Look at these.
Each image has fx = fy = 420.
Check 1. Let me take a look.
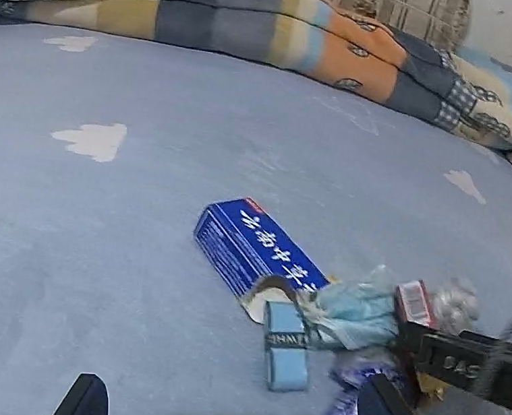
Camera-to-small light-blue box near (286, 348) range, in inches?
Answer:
10.4 in.
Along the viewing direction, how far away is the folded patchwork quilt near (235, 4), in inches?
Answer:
27.4 in.
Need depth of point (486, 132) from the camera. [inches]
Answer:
33.4 in.
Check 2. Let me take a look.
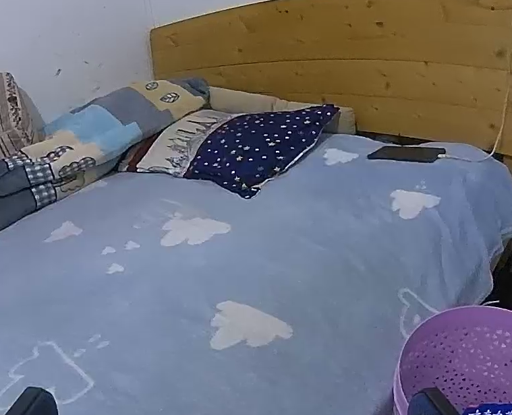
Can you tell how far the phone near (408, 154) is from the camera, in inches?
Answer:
32.9 in.
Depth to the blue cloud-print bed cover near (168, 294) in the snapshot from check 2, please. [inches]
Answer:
21.5 in.
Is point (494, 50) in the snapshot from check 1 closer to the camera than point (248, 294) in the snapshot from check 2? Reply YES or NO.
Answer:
NO.
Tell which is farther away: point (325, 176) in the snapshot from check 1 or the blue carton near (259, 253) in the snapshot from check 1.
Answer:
Point (325, 176) in the snapshot from check 1.
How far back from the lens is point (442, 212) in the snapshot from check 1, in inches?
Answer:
21.3 in.
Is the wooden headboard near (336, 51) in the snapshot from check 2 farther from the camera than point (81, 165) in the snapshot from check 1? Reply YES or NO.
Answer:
YES.
